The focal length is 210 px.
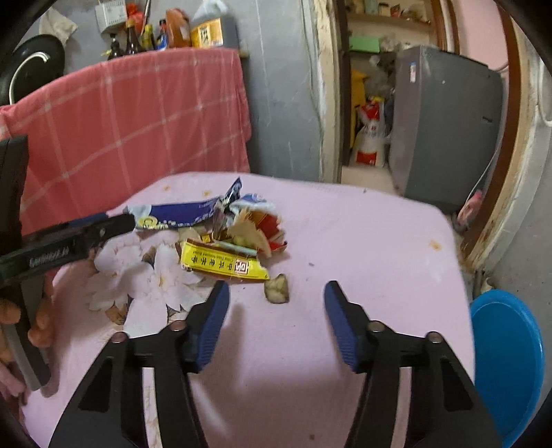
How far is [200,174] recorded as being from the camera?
31.5cm

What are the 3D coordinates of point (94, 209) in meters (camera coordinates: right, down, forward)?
(-0.287, -0.032, 0.247)

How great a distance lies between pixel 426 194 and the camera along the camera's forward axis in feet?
2.886

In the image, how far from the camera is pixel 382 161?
1337mm

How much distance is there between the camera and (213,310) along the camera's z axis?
9.0cm

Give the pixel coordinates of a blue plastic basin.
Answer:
[507,362]

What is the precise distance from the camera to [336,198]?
0.232 metres

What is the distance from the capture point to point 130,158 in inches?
11.12

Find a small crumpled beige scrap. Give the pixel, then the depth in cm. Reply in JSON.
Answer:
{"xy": [277, 288], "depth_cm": 13.9}

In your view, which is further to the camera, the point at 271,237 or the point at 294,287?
the point at 271,237

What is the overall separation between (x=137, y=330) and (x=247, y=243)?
0.107 meters

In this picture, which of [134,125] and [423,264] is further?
[134,125]

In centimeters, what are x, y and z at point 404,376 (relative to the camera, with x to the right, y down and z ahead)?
(7.7, 8.7, 8.5)

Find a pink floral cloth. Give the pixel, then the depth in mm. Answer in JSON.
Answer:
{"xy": [362, 241], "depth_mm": 173}

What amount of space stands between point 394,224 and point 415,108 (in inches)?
35.56

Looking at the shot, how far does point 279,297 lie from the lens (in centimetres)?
13.7

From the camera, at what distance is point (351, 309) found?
8.7cm

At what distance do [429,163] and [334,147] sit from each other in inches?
22.63

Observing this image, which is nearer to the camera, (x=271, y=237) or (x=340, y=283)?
(x=340, y=283)

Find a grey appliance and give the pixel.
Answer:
[445,124]

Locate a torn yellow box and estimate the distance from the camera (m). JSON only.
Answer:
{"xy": [224, 264], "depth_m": 0.148}

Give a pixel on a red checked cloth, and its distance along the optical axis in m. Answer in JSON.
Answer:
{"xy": [138, 114], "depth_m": 0.259}

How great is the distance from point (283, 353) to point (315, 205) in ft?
0.515
